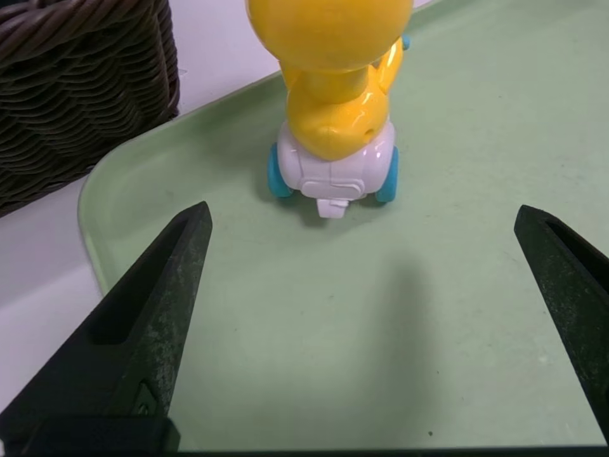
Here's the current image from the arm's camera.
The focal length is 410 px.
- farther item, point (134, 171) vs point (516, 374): Point (134, 171)
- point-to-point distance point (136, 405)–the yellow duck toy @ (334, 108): 11.3 cm
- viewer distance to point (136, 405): 7.3 cm
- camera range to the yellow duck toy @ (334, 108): 14.8 cm
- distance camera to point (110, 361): 7.2 cm
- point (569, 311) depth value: 9.0 cm
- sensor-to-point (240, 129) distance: 21.6 cm
